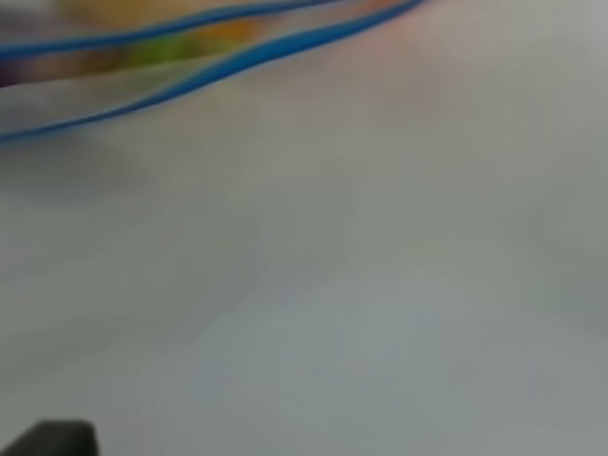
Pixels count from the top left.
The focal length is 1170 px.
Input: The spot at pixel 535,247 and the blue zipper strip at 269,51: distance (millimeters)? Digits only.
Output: 134
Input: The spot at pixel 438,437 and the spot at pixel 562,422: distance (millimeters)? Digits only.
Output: 40
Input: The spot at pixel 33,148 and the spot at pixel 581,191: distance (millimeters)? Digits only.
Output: 201
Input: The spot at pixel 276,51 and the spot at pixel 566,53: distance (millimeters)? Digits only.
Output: 113
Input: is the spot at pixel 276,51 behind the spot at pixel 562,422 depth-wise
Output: Yes
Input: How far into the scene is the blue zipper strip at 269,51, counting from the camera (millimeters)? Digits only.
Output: 463
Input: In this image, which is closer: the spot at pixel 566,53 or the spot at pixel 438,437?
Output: spot at pixel 438,437
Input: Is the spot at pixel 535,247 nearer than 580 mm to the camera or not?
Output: Yes
